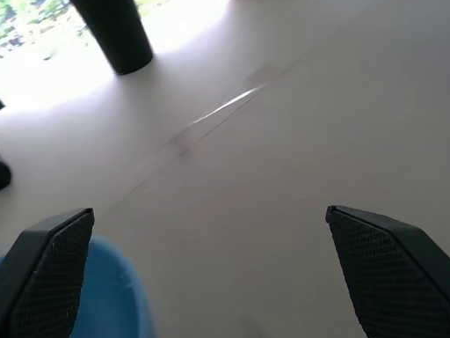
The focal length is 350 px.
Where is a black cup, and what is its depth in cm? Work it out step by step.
Location: (118, 11)
Edge pixels: (92, 33), (134, 5)
Apparent span = sqrt((134 - 92)^2 + (33 - 5)^2) = 50 px
True span ≈ 6.6 cm
Depth = focal length * true span / apparent span = 350 * 6.6 / 50 = 46.2 cm
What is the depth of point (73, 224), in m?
0.087
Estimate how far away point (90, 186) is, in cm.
31.9
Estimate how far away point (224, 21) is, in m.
0.479
